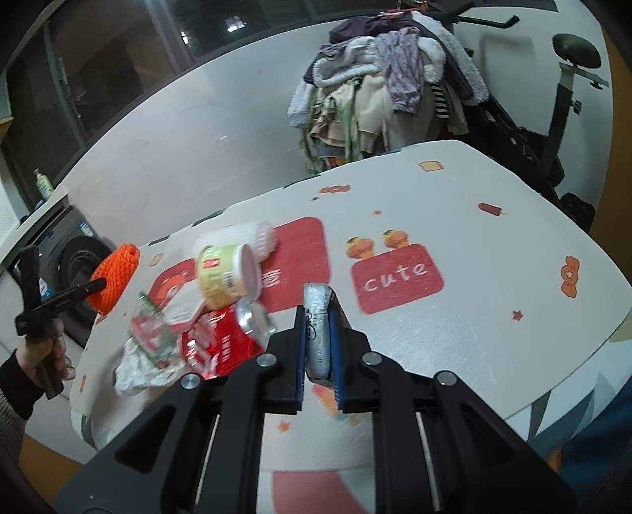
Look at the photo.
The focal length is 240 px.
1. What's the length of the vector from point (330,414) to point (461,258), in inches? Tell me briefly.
Around 8.2 inches.
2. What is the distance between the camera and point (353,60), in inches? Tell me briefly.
23.8 inches.
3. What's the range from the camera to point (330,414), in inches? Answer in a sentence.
It's 6.8 inches away.
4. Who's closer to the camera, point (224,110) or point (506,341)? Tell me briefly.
Point (506,341).
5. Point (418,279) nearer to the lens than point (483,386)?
Nope.
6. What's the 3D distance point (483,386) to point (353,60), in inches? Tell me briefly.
approx 34.3 inches
